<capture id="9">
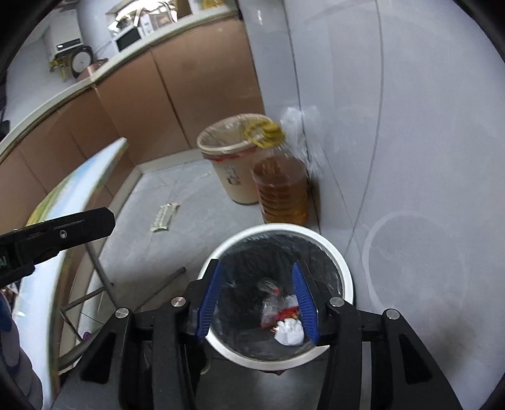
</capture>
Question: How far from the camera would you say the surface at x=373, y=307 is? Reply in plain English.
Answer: Relative to the camera, the surface at x=373, y=307 sits at a depth of 19.1 centimeters.

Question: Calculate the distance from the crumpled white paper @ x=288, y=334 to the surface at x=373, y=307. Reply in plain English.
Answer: distance from the crumpled white paper @ x=288, y=334 to the surface at x=373, y=307 is roughly 20.6 centimeters

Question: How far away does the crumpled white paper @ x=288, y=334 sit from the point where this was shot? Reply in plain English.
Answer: From where the picture was taken, the crumpled white paper @ x=288, y=334 is about 33.4 centimeters away.

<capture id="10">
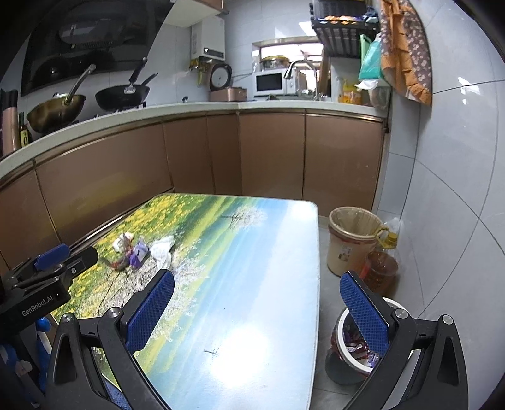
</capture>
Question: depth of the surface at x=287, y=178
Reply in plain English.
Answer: The camera depth at the surface at x=287, y=178 is 122.5 centimeters.

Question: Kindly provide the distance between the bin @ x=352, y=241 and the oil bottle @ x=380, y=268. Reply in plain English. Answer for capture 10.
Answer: Straight-line distance, the bin @ x=352, y=241 to the oil bottle @ x=380, y=268: 17.0 centimeters.

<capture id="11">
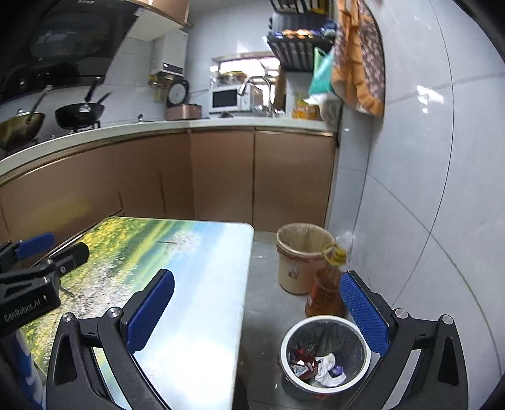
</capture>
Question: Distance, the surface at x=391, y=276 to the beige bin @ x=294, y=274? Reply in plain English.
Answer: The surface at x=391, y=276 and the beige bin @ x=294, y=274 sit about 48.4 centimeters from each other.

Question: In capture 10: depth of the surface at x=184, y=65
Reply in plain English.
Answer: In camera coordinates, the surface at x=184, y=65 has a depth of 119.6 centimeters.

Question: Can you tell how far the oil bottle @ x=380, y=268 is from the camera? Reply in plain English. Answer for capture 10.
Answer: Measured from the camera, the oil bottle @ x=380, y=268 is 62.1 centimeters away.

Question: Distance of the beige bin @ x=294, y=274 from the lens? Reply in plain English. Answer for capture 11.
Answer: In camera coordinates, the beige bin @ x=294, y=274 has a depth of 84.1 centimeters.

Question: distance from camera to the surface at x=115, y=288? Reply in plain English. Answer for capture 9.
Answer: The surface at x=115, y=288 appears at a camera distance of 62.0 centimeters.

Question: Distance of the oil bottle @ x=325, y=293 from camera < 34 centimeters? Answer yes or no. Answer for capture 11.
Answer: no

